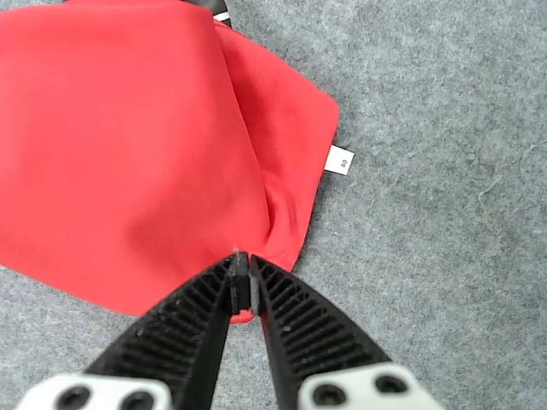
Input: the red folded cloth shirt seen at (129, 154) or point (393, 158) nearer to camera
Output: The red folded cloth shirt seen at (129, 154).
